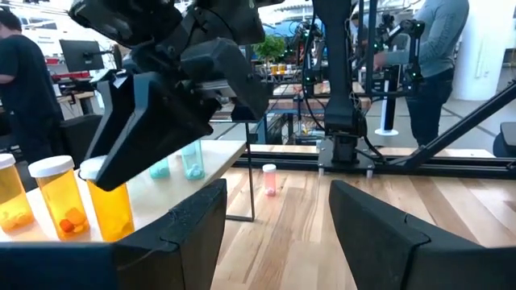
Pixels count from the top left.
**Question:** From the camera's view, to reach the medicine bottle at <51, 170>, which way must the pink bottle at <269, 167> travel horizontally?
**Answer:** left

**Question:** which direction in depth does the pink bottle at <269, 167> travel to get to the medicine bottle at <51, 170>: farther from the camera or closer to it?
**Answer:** closer

